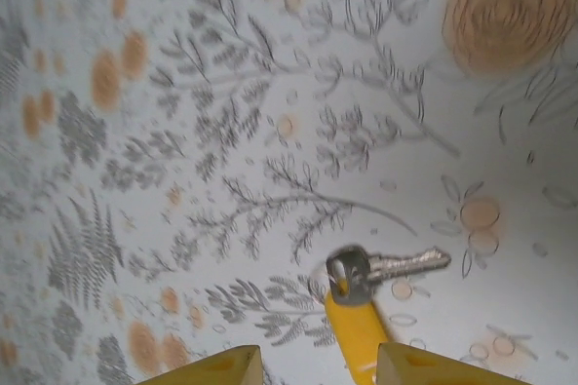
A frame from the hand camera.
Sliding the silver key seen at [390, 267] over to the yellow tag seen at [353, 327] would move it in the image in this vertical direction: down.
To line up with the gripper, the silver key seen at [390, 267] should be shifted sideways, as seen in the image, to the left.
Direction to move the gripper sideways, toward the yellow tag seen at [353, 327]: right.
